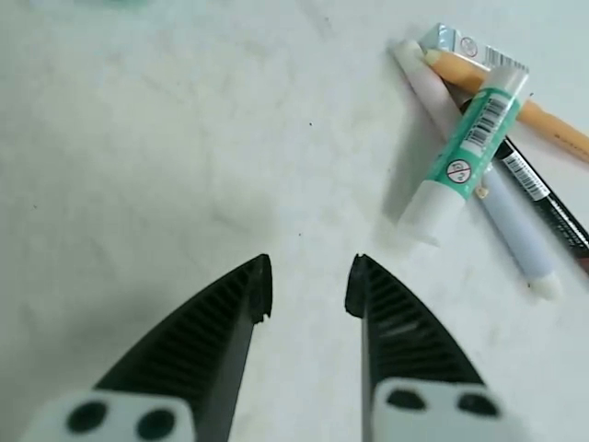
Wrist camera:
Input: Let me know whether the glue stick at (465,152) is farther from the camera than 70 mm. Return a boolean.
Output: true
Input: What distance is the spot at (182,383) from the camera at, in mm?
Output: 85 mm
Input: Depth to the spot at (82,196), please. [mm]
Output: 140 mm
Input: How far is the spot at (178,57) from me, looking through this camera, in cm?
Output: 16.3 cm
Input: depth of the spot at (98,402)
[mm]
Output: 75 mm
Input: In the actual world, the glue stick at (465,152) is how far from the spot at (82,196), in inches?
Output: 5.8 in
